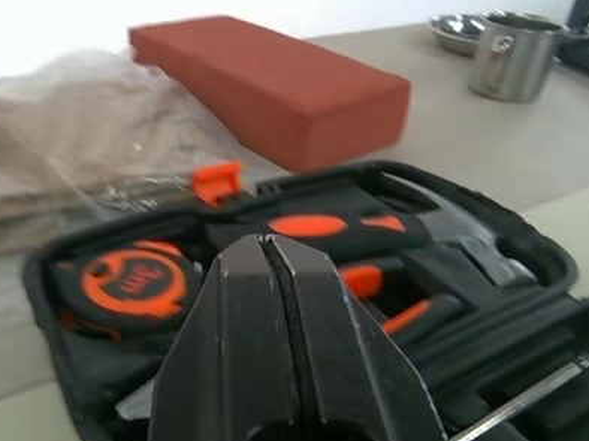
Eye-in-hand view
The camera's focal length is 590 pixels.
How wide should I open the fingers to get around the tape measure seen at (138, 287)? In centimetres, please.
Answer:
6 centimetres
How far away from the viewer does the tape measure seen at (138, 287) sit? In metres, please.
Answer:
About 0.25 metres.
